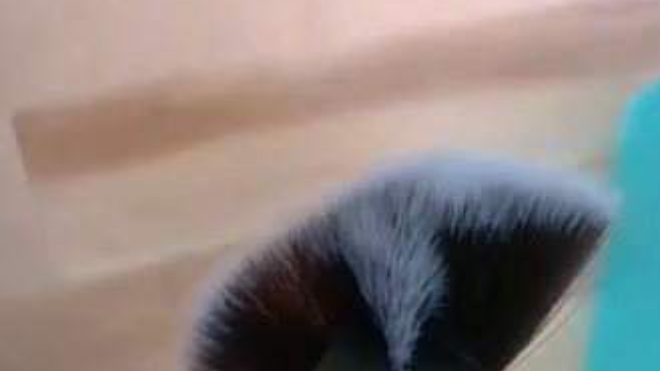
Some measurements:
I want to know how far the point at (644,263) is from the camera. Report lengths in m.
Approximately 0.202 meters
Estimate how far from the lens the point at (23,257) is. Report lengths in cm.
Approximately 16.4 centimeters
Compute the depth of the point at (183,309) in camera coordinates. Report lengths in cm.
Approximately 17.5 centimeters
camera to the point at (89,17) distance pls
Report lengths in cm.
Approximately 15.9 centimeters
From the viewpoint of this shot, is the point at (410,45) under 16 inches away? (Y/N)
Y
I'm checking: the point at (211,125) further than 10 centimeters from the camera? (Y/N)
Y
